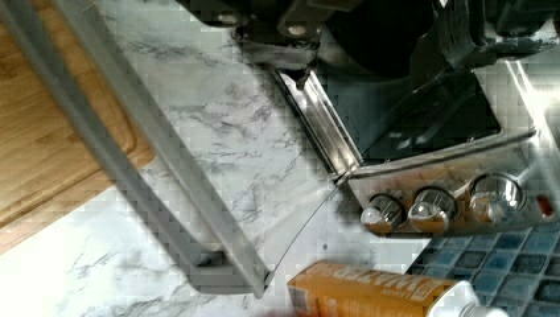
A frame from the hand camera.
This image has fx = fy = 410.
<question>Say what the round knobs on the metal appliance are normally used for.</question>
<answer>Adjusting the appliance's settings</answer>
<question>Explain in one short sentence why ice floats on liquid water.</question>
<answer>Ice floats because it is less dense than liquid water.</answer>
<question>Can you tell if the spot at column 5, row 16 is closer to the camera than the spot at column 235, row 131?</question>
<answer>Yes.</answer>
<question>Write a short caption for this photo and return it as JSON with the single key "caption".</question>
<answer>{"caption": "A robot gripper's view of a marble-patterned surface with a metal appliance and an orange container"}</answer>
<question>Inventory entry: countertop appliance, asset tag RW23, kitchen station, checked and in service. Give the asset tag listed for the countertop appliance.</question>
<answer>RW23</answer>
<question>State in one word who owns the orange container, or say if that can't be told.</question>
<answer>Unknown</answer>
